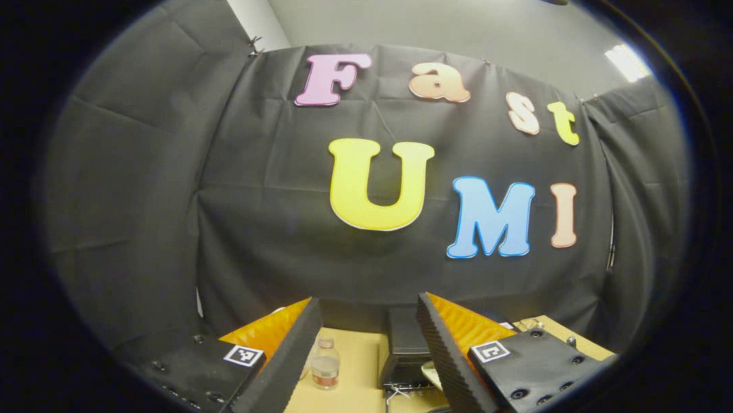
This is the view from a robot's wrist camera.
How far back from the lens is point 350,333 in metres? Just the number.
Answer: 0.666
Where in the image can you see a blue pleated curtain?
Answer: Not in the image
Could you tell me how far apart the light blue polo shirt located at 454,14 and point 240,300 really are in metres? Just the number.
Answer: Can't see any light blue polo shirt
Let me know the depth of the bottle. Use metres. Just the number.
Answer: 0.325
